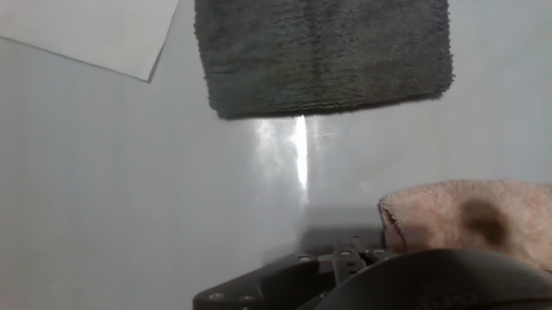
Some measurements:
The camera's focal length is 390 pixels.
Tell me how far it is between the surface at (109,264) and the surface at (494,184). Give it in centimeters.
Roughly 31.9 centimeters

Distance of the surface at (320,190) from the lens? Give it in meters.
Roughly 0.331 meters

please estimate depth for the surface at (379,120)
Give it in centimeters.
Roughly 33.2 centimeters

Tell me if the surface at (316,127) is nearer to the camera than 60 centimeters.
Yep

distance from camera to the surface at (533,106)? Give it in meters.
Roughly 0.325 meters

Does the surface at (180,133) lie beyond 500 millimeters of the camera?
Nope

